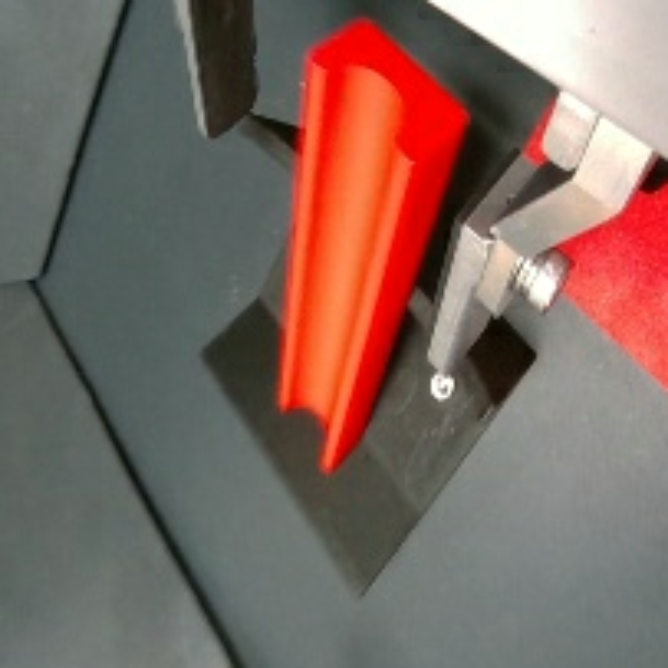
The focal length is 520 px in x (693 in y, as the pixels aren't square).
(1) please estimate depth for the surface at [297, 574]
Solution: around 29 cm
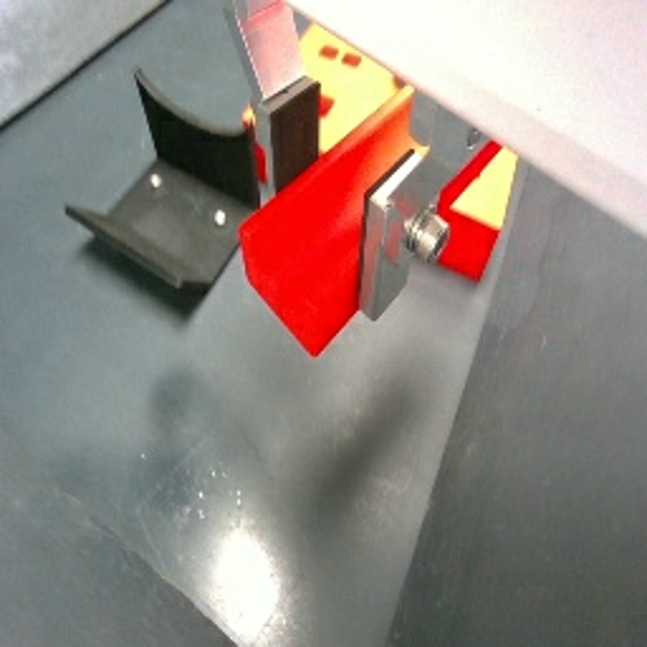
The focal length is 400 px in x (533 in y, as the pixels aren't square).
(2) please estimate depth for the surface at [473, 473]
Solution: around 24 cm
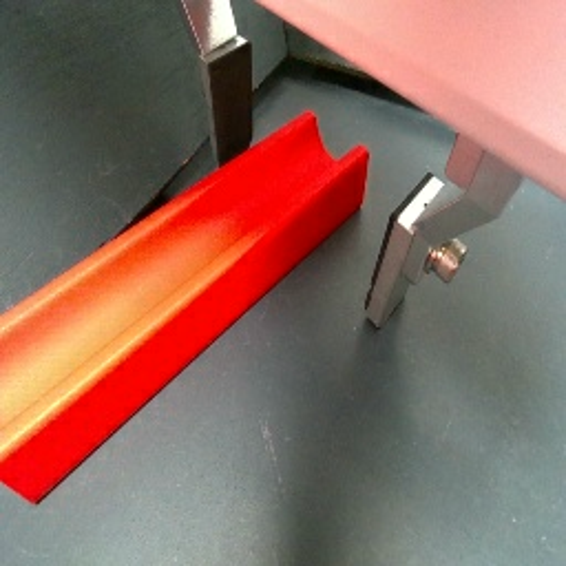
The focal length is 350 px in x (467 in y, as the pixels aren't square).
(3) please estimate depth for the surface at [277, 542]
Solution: around 9 cm
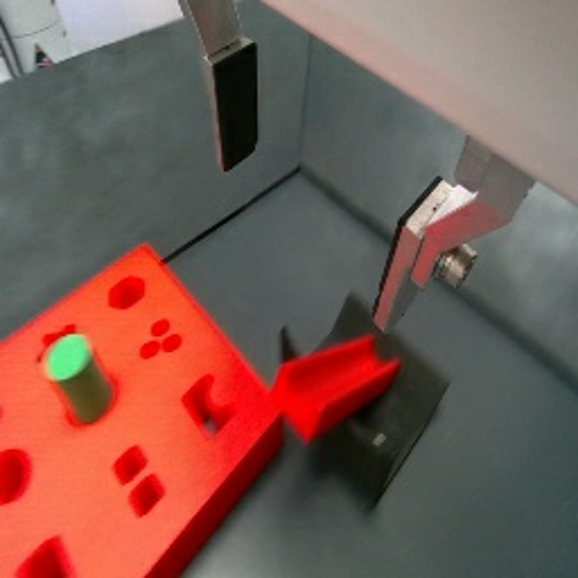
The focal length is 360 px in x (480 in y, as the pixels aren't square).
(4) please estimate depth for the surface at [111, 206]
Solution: around 43 cm
